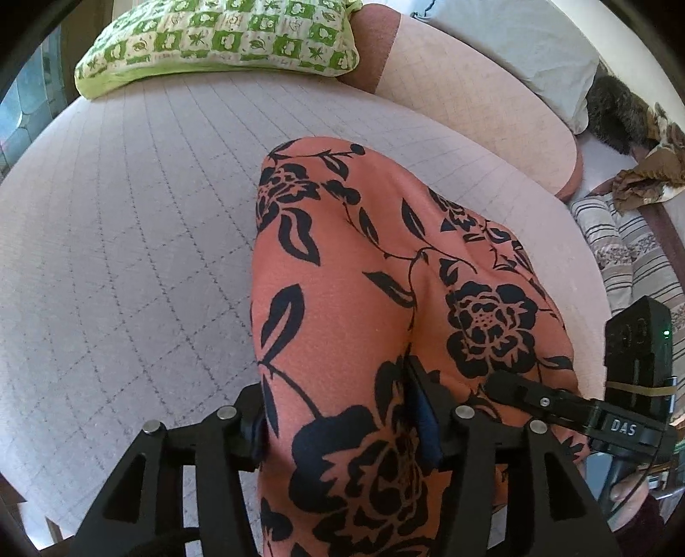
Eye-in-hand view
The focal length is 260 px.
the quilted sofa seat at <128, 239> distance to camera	0.133 m
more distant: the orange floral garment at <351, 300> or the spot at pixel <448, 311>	the spot at pixel <448, 311>
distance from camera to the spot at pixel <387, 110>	0.346 m
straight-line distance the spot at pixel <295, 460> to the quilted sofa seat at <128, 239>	0.172 m
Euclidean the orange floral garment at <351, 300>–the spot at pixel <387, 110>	0.398 m
